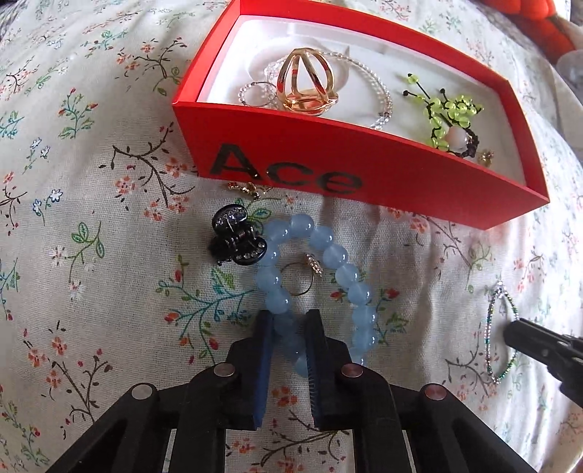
Q1. the depth at point x=383, y=80?
A) 0.197 meters B) 0.115 meters C) 0.068 meters
A1. B) 0.115 meters

Q2. the depth at point x=444, y=129?
A) 0.105 meters B) 0.207 meters
A2. A) 0.105 meters

Q3. the depth at point x=131, y=214?
A) 0.052 meters B) 0.112 meters
A3. B) 0.112 meters

Q4. the depth at point x=187, y=361?
A) 0.054 meters B) 0.103 meters
A4. B) 0.103 meters

